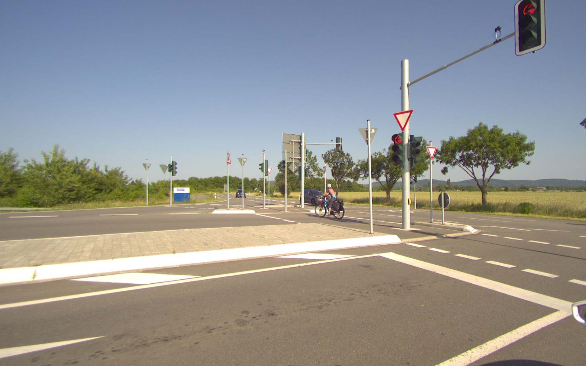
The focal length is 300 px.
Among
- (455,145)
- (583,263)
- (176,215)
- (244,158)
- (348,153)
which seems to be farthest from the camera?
(348,153)

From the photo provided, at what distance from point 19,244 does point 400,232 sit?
939 cm

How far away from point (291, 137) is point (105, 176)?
23.7 m

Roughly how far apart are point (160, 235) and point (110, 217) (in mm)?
6027

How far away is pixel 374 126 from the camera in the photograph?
9.00 metres

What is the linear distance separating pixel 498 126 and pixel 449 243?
30140mm

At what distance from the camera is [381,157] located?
154 ft

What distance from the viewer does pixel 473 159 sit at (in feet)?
124

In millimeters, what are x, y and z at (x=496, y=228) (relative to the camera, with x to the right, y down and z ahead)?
(7567, 1574, 11304)

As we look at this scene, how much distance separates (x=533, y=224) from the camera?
13.5 metres

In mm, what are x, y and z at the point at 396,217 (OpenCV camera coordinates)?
(5054, 1554, 14958)

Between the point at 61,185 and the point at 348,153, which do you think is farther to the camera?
the point at 348,153

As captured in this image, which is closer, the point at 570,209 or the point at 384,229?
the point at 384,229

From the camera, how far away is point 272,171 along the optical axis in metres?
24.8

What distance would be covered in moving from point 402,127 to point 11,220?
13901 millimetres

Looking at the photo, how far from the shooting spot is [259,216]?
14.5 m

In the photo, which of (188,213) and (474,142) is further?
(474,142)

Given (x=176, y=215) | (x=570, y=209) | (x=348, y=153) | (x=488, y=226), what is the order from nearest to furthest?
(x=488, y=226), (x=176, y=215), (x=570, y=209), (x=348, y=153)

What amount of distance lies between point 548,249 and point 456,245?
2164 mm

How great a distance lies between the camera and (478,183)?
33956 millimetres

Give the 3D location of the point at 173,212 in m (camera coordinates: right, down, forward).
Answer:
(-6.11, 1.30, 15.05)

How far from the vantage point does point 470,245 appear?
7.63 metres

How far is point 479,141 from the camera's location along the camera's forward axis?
3131 centimetres
